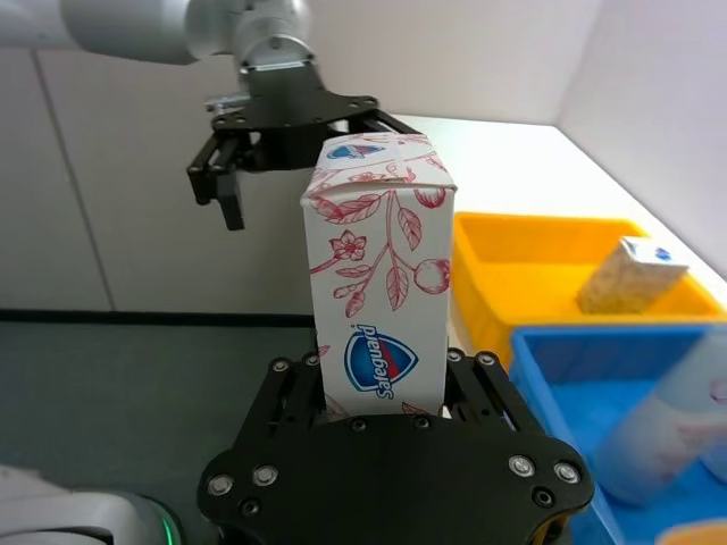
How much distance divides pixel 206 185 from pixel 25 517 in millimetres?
548

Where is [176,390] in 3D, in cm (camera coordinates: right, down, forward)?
(-44.2, 28.1, 104.0)

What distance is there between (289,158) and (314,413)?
6.11 inches

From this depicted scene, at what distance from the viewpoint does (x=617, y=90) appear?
748 mm

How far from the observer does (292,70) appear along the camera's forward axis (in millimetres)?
305

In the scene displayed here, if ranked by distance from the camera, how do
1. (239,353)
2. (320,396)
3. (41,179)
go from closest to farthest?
(320,396) < (41,179) < (239,353)

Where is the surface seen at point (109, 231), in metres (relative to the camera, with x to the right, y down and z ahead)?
(-0.572, -0.088, 0.991)

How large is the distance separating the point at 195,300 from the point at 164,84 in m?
0.55

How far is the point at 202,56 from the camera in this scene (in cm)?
40.8

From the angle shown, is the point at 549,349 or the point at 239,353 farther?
the point at 239,353

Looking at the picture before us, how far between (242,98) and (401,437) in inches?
9.59

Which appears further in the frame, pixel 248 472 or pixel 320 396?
pixel 320 396

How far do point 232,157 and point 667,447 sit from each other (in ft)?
1.03

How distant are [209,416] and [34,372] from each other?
0.45 metres

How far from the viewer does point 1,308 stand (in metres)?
1.13

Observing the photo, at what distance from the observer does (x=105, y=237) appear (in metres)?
1.00

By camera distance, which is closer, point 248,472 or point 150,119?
point 248,472

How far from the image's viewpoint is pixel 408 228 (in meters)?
0.10

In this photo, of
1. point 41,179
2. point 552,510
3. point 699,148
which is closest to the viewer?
point 552,510

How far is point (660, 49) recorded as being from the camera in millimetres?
652

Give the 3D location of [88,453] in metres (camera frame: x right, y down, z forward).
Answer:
(-0.573, 0.379, 0.912)

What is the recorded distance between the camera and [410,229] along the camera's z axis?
0.344 feet

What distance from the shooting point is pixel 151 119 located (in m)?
0.84
